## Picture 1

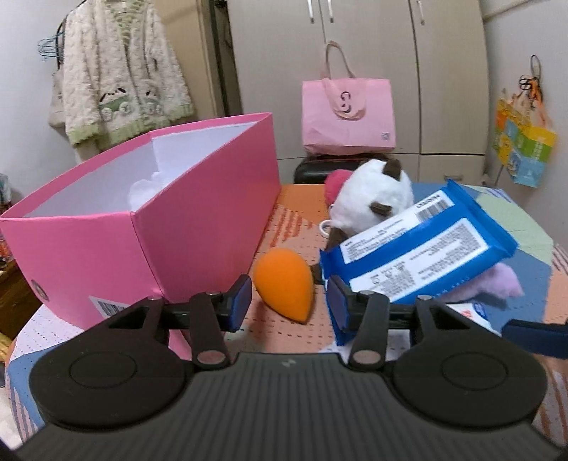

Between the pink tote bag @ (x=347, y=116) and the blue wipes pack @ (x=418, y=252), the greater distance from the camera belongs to the pink tote bag.
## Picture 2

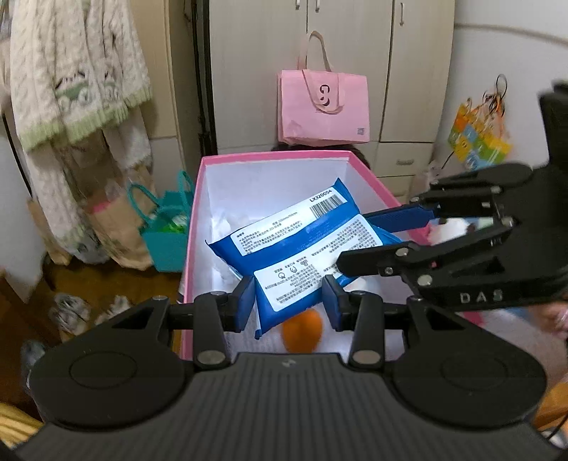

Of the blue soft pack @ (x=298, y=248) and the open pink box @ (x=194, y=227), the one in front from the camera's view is the blue soft pack.
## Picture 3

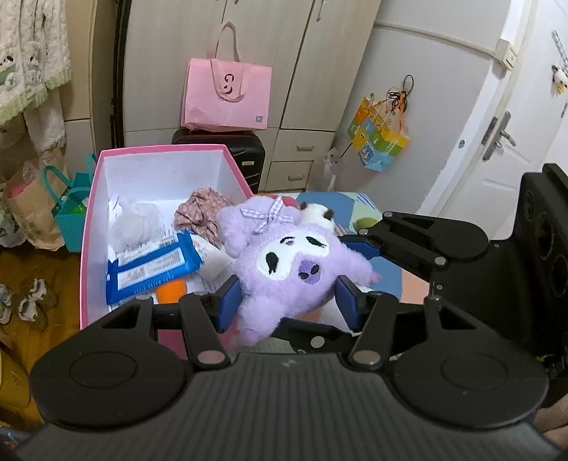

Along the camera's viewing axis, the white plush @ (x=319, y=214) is 40.4 cm out.
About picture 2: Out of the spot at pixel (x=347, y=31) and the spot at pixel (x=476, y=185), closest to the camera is the spot at pixel (x=476, y=185).
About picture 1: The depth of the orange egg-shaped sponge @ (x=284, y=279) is 16.9 cm.
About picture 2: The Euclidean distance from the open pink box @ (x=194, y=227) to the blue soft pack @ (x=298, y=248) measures 10.1 cm.
